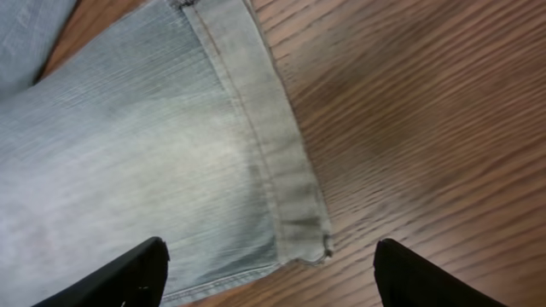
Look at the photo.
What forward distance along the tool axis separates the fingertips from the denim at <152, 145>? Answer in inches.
I'd say 4.3 in.
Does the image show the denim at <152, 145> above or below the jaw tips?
The denim at <152, 145> appears above the jaw tips in the image.
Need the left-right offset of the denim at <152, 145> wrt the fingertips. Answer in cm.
About 8.5 cm to the left.
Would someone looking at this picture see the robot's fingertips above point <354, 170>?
No.
